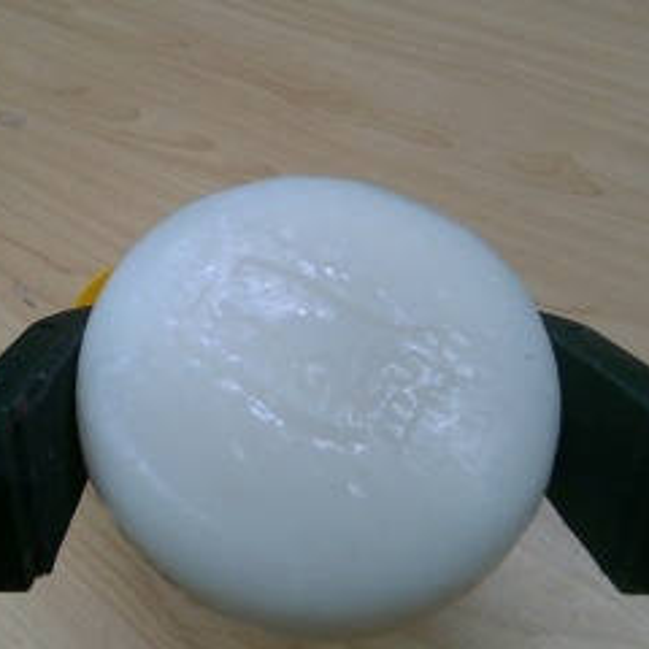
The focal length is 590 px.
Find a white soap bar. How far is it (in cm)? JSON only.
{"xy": [320, 398], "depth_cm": 7.3}
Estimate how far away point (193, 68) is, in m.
0.33
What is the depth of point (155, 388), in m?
0.07
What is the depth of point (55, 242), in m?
0.26
